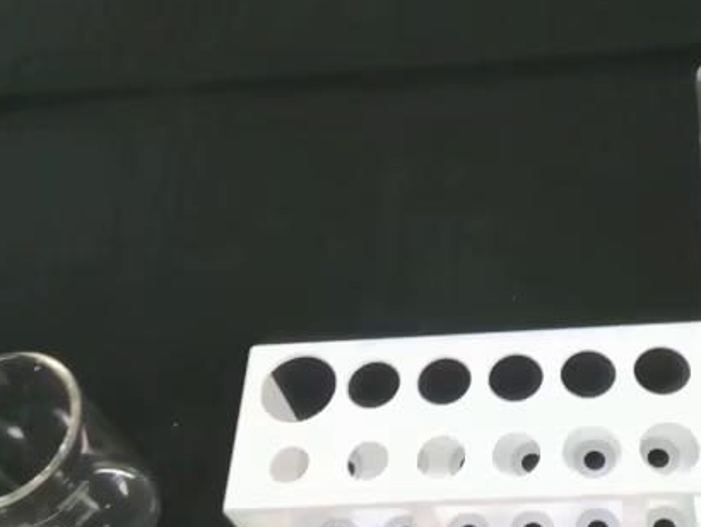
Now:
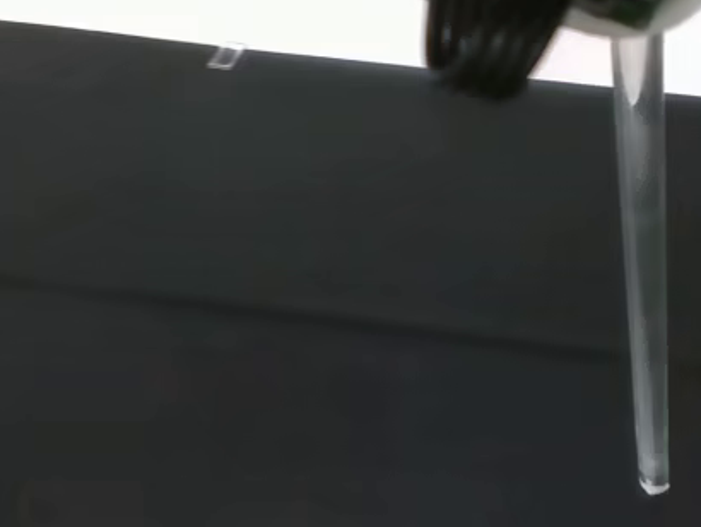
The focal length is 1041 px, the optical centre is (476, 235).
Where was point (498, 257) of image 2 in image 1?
out of view
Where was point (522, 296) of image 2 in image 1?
[603, 8]
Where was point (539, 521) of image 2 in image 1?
[659, 224]
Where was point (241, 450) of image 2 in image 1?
[383, 210]
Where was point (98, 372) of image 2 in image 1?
[236, 161]
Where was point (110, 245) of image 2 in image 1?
[204, 34]
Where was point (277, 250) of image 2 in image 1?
[359, 7]
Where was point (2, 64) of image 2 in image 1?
out of view
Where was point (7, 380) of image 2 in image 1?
[161, 183]
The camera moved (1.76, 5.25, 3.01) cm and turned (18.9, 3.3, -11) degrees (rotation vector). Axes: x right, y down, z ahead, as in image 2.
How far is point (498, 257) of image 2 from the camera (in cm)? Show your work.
In image 1: out of view, so can't triangulate
Depth by eye ≈ 66.6 cm
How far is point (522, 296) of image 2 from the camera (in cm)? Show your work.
In image 1: (603, 8)
Lens distortion: small
With the camera's turn undone = (603, 8) rotated by (-18.9, -3.3, 11) degrees = (548, 376)
Shift in y = 376 − 296 = 80 px
Pixels from centre = 376 − 235 = 141 px
Depth = (focal length × move down − pixels from centre × move ahead) ÷ shift = (1041 × 5.25 − 141 × 3.01) ÷ 80 = (5465.25 − 424.41) ÷ 80 = 5040.84 ÷ 80 = 63.0 cm
